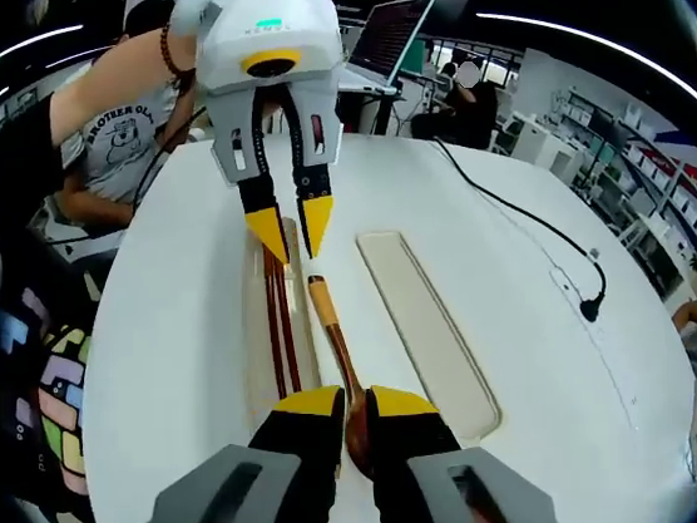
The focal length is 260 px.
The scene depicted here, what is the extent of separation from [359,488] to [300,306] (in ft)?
0.50

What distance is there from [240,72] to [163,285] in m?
0.21

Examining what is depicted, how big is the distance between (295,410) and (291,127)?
6.33 inches

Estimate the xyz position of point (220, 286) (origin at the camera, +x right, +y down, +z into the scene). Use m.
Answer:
(-0.118, 0.022, 0.223)

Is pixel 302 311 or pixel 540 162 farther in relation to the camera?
pixel 540 162

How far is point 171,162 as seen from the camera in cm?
38.4

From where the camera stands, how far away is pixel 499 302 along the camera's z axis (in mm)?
256

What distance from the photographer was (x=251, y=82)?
0.391 ft

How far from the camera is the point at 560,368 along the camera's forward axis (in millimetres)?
201

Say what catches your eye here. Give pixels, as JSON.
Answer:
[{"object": "white table", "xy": [586, 369]}, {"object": "black cable", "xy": [539, 222]}]

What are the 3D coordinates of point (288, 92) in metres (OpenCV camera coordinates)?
(-0.038, -0.106, 0.138)

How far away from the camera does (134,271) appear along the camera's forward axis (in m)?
0.21

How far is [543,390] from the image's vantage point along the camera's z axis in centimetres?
18.3

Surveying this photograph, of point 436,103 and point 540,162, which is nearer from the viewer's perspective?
point 436,103

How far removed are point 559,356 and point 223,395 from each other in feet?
1.09

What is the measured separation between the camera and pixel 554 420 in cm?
15.9

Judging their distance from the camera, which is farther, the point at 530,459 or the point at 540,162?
the point at 540,162

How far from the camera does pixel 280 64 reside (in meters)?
0.09
